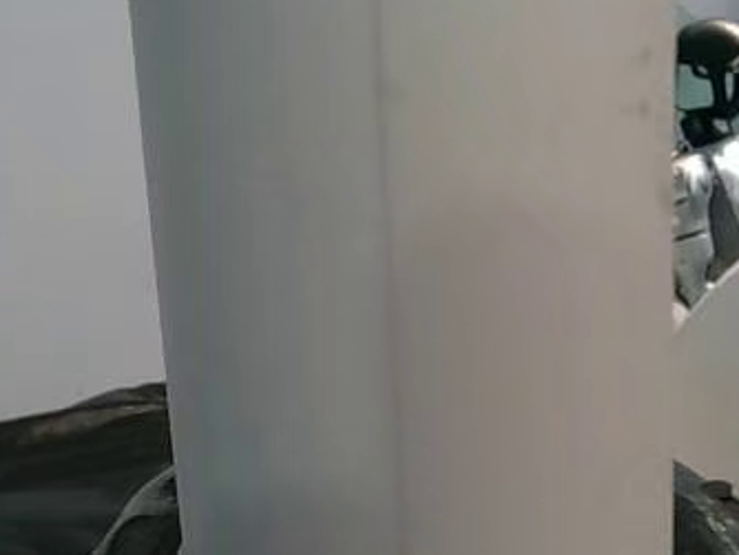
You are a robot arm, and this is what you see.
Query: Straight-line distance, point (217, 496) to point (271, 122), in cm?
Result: 2.5
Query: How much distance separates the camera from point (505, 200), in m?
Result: 0.057
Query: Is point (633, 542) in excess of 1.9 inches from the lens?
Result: yes
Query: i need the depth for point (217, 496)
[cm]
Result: 6.0
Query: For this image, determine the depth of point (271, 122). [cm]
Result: 5.7
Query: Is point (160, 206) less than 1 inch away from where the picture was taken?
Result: no
